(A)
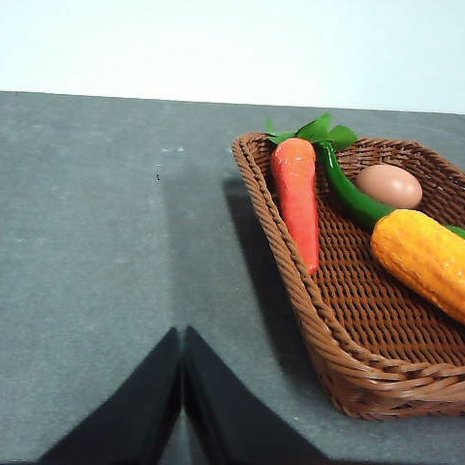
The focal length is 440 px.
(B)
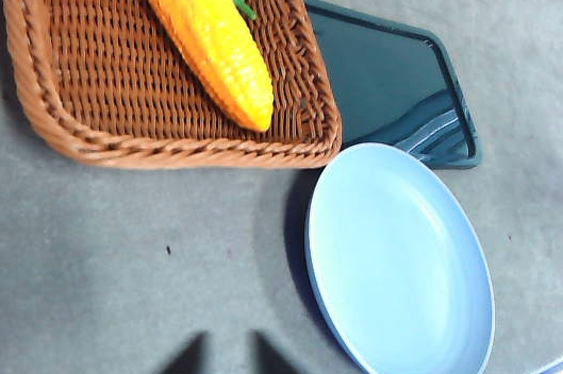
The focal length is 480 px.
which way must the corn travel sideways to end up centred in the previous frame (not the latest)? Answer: Left.
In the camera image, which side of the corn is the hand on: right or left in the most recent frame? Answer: Right.
